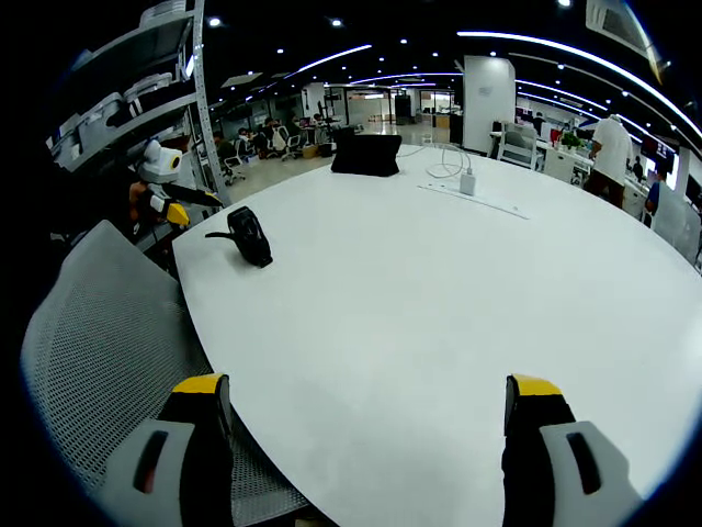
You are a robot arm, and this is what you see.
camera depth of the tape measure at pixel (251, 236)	33.8 cm
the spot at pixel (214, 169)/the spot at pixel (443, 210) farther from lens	the spot at pixel (214, 169)
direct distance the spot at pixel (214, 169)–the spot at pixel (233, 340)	104.4 cm
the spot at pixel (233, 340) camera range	24.6 cm
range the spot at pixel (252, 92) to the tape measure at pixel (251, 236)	697.5 cm
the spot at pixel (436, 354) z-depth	21.5 cm
